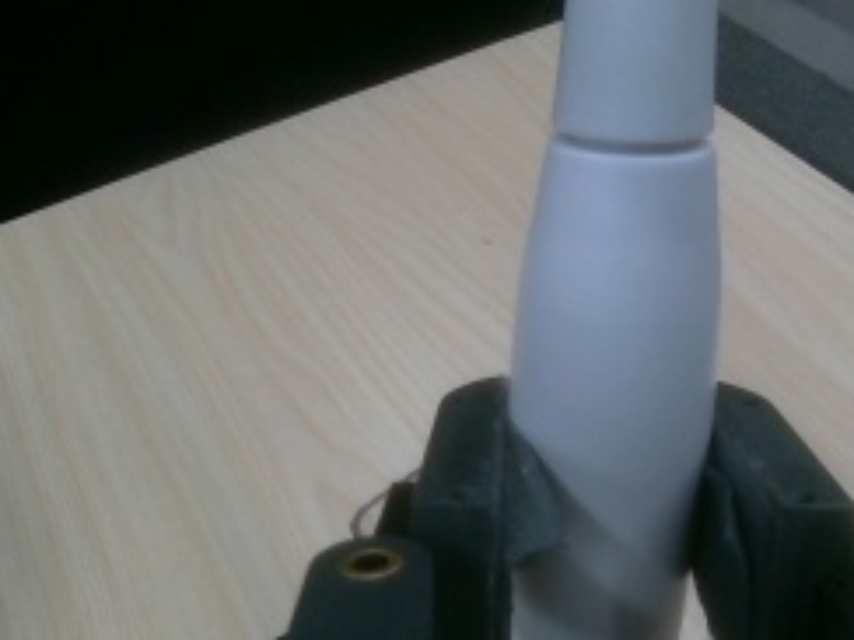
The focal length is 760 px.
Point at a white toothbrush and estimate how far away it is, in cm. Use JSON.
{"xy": [614, 372], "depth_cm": 8.2}
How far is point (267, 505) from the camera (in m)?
0.340
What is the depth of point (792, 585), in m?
0.074
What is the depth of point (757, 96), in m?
1.728
